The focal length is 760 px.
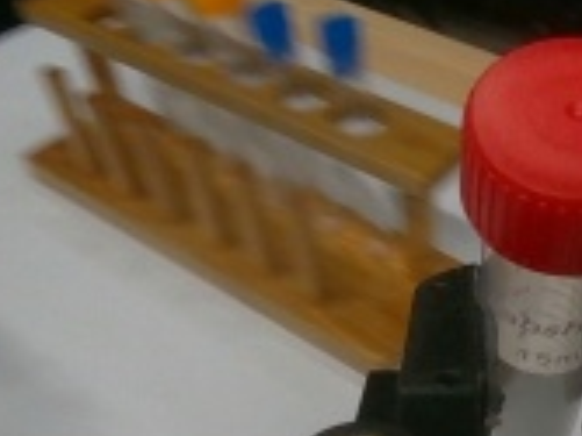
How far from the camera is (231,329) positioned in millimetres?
343

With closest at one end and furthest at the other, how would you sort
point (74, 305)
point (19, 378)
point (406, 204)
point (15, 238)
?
1. point (406, 204)
2. point (19, 378)
3. point (74, 305)
4. point (15, 238)

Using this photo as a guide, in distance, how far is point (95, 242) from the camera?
15.77 inches

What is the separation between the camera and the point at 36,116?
496 mm

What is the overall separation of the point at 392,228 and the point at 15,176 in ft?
0.708

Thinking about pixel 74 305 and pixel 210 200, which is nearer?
pixel 210 200

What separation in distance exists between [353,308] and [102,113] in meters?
0.144

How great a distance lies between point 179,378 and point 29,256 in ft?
0.378

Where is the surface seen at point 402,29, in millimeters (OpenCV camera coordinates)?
(85, -140, 577)

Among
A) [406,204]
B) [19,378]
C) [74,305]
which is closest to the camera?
[406,204]

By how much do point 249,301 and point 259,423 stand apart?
62 mm

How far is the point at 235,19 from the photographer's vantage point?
1.045 feet

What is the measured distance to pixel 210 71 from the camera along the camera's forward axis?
34.3cm

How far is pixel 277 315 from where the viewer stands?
0.336 metres

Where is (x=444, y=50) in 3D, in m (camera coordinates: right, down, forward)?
(0.111, -0.120, 0.548)

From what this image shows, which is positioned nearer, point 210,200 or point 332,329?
point 332,329

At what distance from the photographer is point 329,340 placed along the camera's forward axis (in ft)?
1.034

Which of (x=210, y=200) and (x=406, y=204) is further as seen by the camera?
(x=210, y=200)

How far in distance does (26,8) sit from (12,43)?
172 millimetres

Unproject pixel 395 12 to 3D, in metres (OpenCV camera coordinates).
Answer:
(0.227, -0.437, 1.653)

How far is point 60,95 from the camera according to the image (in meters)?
0.388

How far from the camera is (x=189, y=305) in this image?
359 mm

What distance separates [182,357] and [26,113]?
229mm
